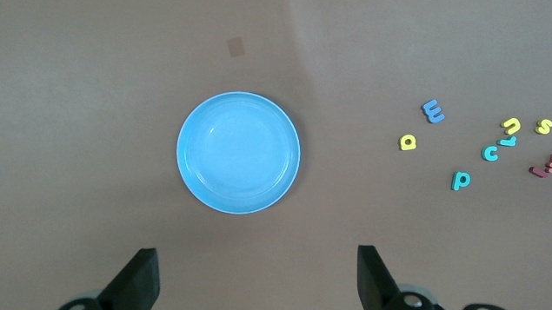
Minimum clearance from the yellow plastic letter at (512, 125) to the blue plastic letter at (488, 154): 2.8 cm
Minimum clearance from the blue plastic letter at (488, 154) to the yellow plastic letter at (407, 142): 11.1 cm
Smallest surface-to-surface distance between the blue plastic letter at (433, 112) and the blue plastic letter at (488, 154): 8.5 cm
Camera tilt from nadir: 9°
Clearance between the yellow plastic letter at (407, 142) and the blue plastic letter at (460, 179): 7.8 cm
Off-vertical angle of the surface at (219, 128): 87°
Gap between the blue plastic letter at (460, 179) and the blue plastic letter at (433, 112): 8.8 cm
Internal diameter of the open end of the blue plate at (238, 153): 18.7 cm
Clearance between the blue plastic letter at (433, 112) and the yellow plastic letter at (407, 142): 3.6 cm
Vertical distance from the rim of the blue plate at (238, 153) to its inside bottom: 1.9 cm
